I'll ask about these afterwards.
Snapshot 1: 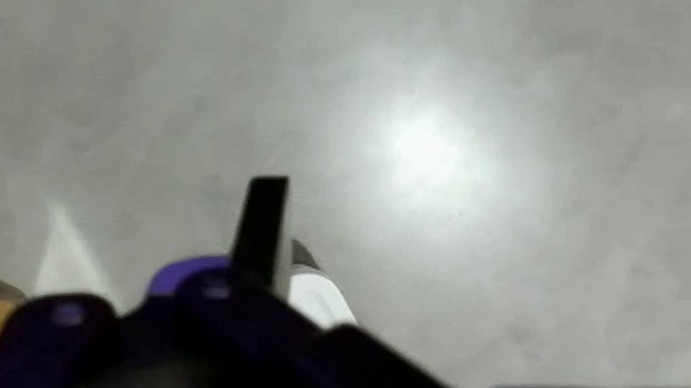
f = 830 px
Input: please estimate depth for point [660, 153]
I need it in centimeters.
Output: Depth: 55.0 centimeters.
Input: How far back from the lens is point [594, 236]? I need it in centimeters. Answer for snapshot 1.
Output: 56.4 centimeters or so.
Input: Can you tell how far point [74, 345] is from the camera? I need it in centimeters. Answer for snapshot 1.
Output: The camera is 10.3 centimeters from point [74, 345].
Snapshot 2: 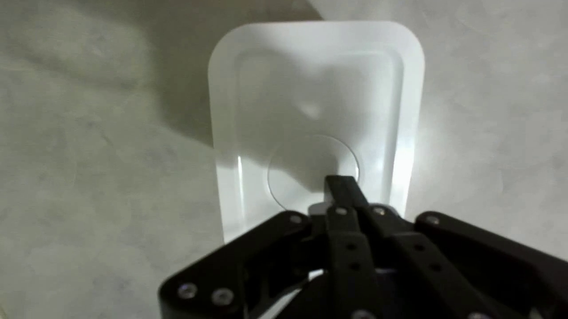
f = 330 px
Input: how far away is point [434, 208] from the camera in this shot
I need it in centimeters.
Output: The camera is 37.1 centimeters from point [434, 208].
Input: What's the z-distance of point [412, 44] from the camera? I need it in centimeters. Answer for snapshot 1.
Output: 48.1 centimeters from the camera.
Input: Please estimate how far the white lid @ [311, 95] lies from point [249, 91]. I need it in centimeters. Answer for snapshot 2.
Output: Approximately 3.4 centimeters.
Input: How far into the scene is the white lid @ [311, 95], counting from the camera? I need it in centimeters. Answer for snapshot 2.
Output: Looks like 17.8 centimeters.
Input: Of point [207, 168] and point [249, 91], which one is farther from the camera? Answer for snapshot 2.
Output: Point [207, 168], I'd say.
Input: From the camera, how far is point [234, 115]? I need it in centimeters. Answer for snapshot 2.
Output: 17.8 centimeters.
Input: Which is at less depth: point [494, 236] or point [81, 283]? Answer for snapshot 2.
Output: Point [494, 236] is nearer.
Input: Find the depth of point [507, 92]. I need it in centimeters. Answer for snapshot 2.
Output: 32.2 centimeters.
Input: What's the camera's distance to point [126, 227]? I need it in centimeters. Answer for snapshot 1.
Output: I'd estimate 48.9 centimeters.
